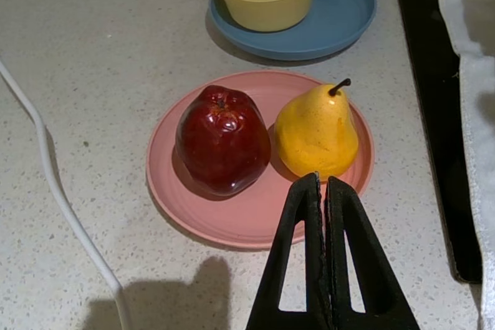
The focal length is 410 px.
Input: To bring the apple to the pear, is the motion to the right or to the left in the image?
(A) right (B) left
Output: (A)
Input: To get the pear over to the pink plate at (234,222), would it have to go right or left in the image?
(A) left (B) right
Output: (A)
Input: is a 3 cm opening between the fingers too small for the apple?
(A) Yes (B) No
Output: (A)
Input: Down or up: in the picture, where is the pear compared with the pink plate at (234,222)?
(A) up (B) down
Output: (A)
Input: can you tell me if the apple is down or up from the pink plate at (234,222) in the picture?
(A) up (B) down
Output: (A)
